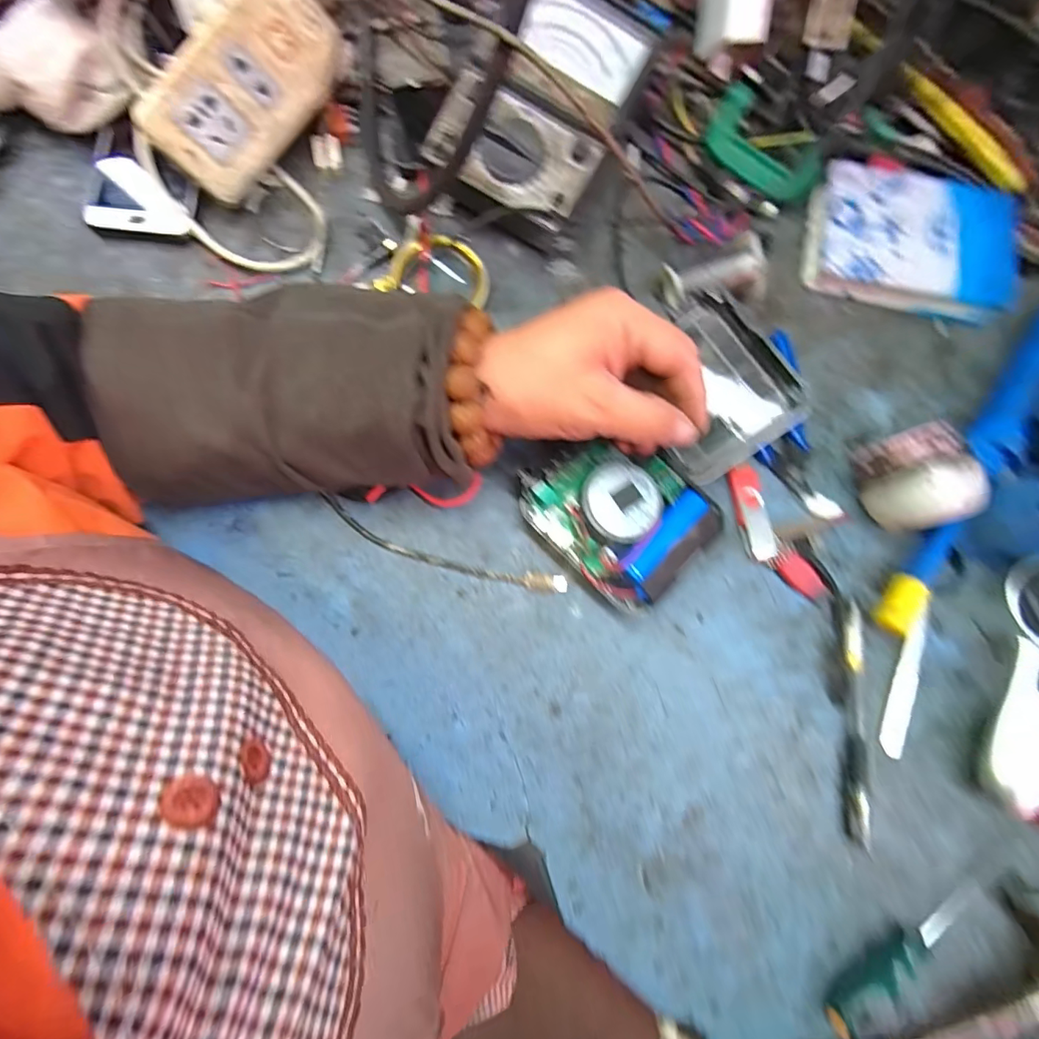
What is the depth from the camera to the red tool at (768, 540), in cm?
34.1
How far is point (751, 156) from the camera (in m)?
0.384
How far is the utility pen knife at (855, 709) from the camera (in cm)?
31.9
